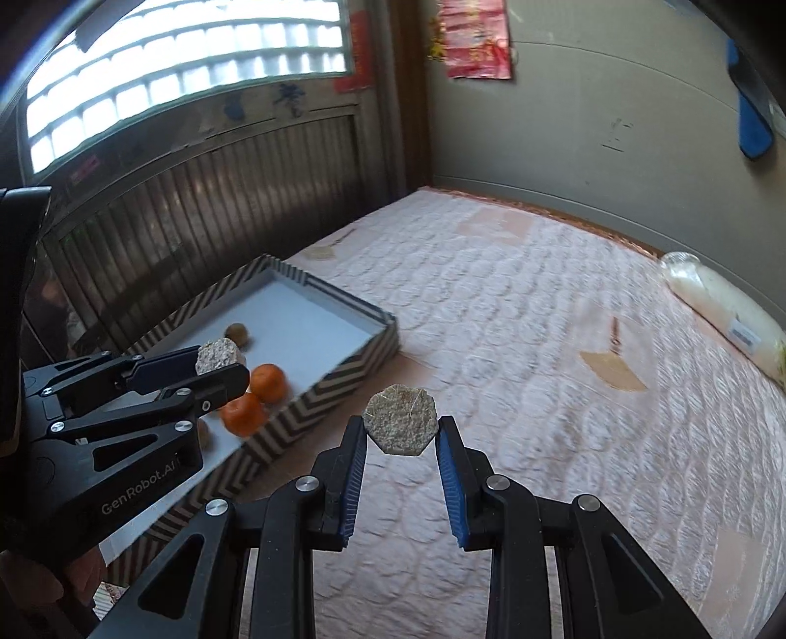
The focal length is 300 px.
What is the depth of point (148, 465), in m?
0.062
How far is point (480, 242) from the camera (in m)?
0.390
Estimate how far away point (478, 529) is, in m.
0.065
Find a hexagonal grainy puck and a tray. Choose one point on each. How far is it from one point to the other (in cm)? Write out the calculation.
Hexagonal grainy puck: pixel (399, 418), depth ≈ 11.4 cm
Tray: pixel (328, 338), depth ≈ 27.5 cm
Offset in the image plane ≈ 7.2 cm
Depth offset = 27.5 - 11.4 = 16.1 cm
Straight-line distance = sqrt(offset in the image plane^2 + depth offset^2) = sqrt(7.2^2 + 16.1^2) = 17.6 cm
